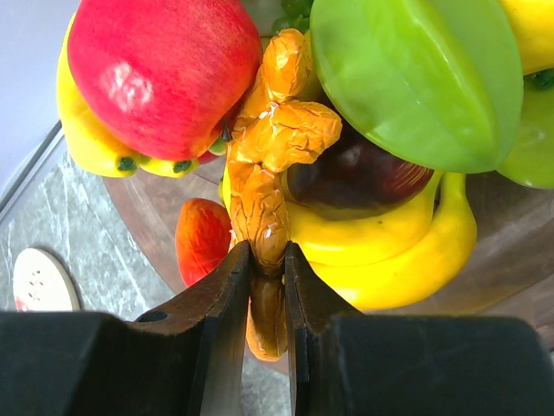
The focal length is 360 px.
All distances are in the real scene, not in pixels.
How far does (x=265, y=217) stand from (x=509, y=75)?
0.326ft

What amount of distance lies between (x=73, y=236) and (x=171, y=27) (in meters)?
0.520

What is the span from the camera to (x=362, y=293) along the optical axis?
233mm

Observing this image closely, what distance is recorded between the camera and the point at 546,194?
23.6 centimetres

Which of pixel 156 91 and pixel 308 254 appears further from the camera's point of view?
pixel 308 254

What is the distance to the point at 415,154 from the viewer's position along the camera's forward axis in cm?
13.2

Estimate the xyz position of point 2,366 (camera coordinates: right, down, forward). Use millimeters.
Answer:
(-24, 14, 31)

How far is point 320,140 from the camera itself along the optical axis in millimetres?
130

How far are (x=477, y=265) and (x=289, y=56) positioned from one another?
22.3 cm

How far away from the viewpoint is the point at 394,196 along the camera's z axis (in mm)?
185

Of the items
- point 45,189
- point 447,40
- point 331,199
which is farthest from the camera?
point 45,189

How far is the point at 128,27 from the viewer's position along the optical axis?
0.455 ft

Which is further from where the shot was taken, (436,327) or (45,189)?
(45,189)

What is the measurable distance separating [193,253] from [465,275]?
201 millimetres

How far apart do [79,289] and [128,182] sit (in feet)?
1.176

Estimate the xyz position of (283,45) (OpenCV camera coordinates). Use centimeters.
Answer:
(0.2, -5.6, 12.3)

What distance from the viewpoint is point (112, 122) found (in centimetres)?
15.8

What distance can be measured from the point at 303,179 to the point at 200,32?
9.5cm

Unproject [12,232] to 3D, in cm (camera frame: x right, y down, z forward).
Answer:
(-50.2, 4.6, 67.6)

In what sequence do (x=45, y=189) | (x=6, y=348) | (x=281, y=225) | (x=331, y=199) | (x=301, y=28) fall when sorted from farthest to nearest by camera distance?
(x=45, y=189) > (x=301, y=28) > (x=331, y=199) > (x=281, y=225) > (x=6, y=348)

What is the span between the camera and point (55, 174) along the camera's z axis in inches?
22.12

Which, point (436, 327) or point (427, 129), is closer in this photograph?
point (436, 327)

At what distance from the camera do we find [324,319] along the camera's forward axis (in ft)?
0.240
